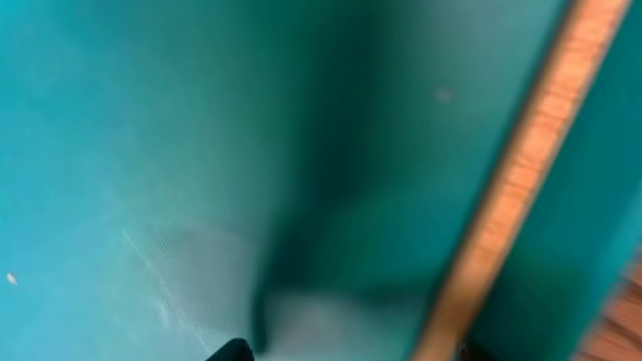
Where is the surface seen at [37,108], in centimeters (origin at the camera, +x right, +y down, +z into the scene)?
(-5.7, -1.4, 9.9)

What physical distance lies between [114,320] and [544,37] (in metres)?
0.109

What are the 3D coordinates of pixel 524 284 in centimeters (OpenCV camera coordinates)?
(4.3, 2.2, 9.7)

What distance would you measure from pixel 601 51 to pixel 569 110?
0.037 ft

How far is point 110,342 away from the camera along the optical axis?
4.54 inches

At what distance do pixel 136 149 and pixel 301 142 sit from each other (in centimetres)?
3.4

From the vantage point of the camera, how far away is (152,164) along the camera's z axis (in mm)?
99

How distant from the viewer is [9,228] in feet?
0.356

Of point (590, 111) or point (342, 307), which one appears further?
point (342, 307)

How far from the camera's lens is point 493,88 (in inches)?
3.34

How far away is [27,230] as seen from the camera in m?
0.108

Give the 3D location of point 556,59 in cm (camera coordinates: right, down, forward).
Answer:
(4.2, -2.2, 8.2)

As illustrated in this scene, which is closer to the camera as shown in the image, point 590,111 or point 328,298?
point 590,111

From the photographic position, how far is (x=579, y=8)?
79 millimetres

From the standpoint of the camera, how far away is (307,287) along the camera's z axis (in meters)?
0.104

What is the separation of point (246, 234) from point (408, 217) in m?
0.034

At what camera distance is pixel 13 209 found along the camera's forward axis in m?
0.107

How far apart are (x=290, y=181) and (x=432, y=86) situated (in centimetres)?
3.3

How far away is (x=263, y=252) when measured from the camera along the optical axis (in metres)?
0.102

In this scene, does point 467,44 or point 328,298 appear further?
point 328,298

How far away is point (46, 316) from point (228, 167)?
0.060 meters
